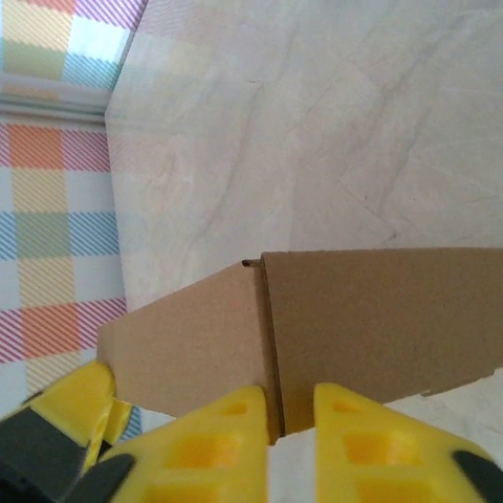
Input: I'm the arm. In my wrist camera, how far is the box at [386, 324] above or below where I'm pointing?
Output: Up by 0.6 centimeters
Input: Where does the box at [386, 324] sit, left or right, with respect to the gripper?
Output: Right
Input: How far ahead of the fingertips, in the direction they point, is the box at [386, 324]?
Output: 2.4 centimeters
